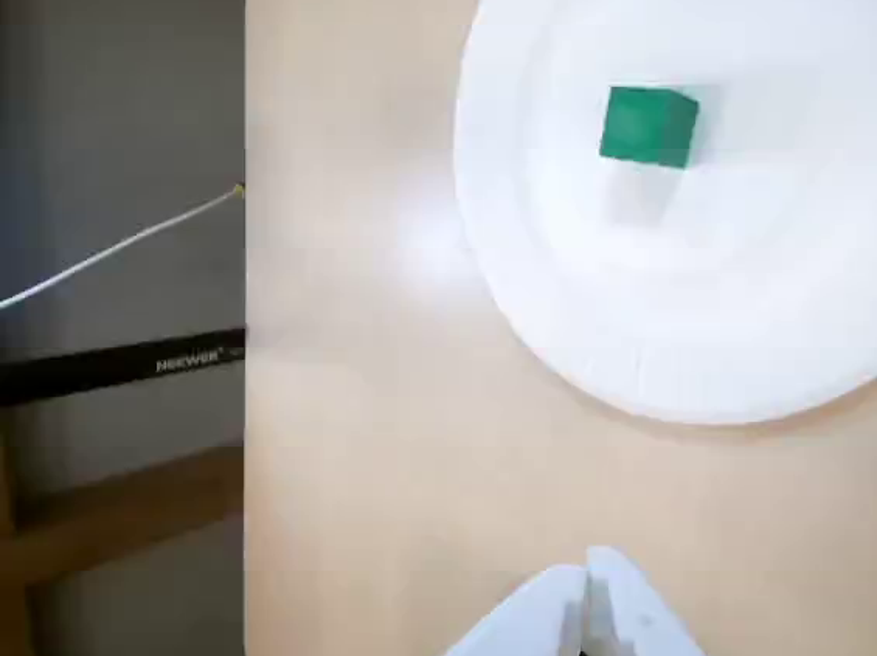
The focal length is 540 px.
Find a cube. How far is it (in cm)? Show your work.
Position in the image: (651, 129)
Endpoints: (606, 116), (693, 133)
Apparent span = sqrt((693 - 606)**2 + (133 - 116)**2) = 89 px
True span ~ 2.9 cm
Distance = focal length * true span / apparent span = 540 * 2.9 / 89 = 17.6 cm
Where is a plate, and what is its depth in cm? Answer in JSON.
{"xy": [776, 315], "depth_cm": 16.5}
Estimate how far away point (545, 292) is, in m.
0.23
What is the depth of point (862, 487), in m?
0.16
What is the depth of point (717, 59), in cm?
17.1
